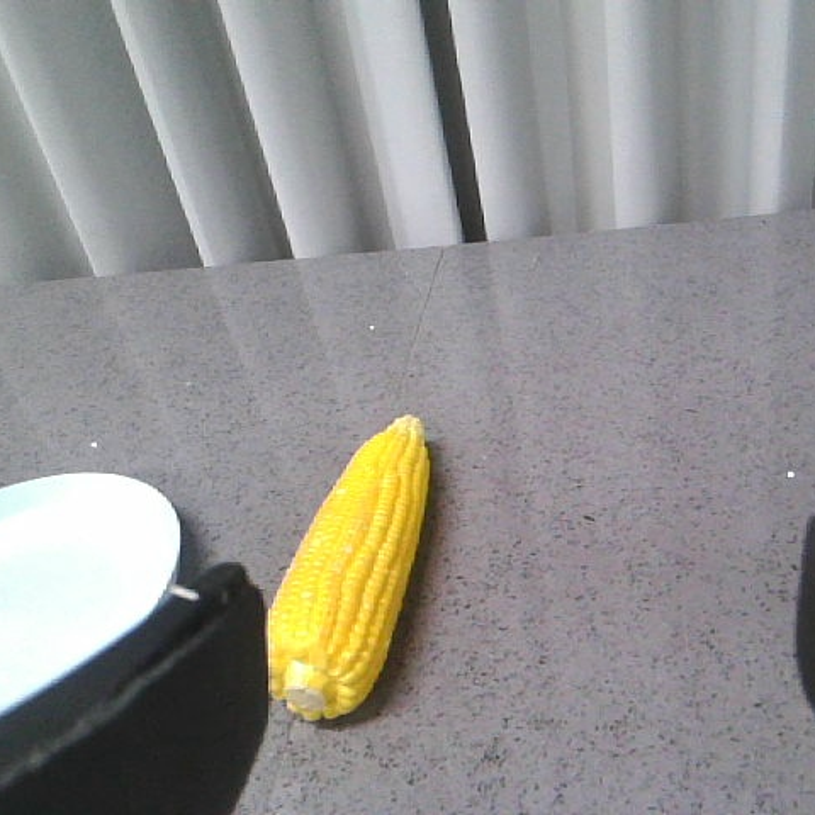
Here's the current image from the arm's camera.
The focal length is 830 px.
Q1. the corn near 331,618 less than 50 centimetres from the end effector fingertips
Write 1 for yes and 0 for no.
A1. 1

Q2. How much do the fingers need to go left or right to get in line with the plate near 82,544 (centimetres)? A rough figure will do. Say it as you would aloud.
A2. left by twenty-four centimetres

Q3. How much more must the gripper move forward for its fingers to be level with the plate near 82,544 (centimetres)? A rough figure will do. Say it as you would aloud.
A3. twenty-nine centimetres

